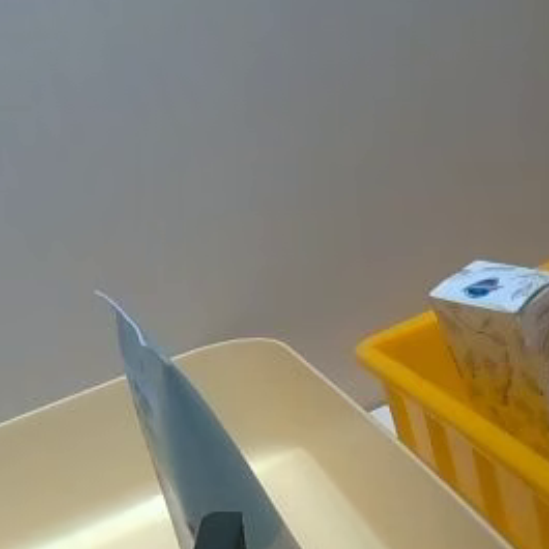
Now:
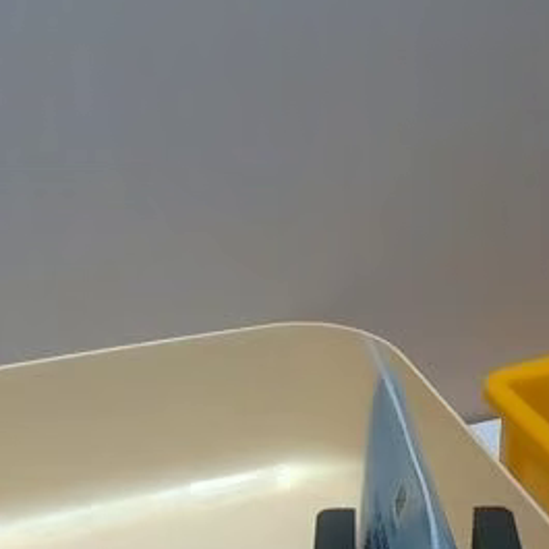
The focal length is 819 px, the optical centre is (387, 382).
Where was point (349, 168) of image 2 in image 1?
[213, 213]
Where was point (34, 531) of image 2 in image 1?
out of view
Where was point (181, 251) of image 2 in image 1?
[97, 311]
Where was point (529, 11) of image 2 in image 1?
[321, 54]
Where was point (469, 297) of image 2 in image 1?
[353, 293]
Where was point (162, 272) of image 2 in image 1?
[87, 331]
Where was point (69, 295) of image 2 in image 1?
[18, 365]
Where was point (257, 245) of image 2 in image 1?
[158, 291]
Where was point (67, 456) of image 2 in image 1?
[49, 497]
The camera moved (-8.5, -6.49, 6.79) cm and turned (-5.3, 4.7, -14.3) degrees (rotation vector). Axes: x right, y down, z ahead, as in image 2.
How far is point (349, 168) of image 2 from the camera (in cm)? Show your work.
Same point in image 1: (213, 213)
Lens distortion: small
Corrected for the turn = (213, 213) rotated by (5.3, -4.7, 14.3) degrees = (196, 80)
Parallax in x = 196 - 349 = -153 px
Pixels from centre = 196 - 387 = -191 px
Depth = (focal length * move right - pixels from centre * move ahead) / parallax = (819 * (-8.5) - (-191) * 6.79) / (-153) = (-6961.5 - (-1296.89)) / (-153) = -5664.61 / (-153) = 37.0 cm
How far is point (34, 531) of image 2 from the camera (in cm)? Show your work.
Same point in image 1: out of view, so can't triangulate
Estimated depth: about 37.4 cm
